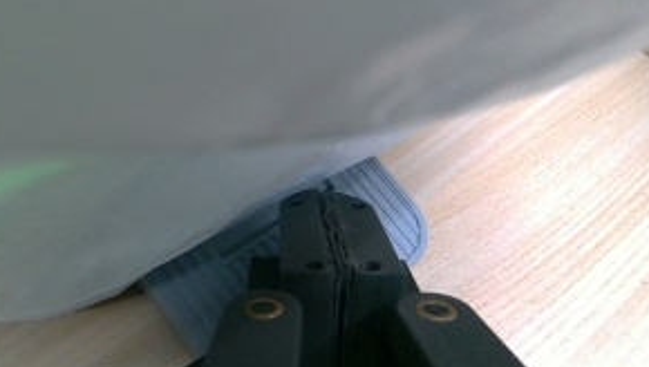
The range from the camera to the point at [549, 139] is 0.194 m.
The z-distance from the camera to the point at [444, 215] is 0.156 m.
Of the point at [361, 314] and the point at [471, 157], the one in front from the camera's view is the point at [361, 314].
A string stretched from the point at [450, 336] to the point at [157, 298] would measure 0.068 m.
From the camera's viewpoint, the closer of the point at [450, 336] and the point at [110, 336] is the point at [450, 336].
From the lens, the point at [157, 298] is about 0.106 m away.
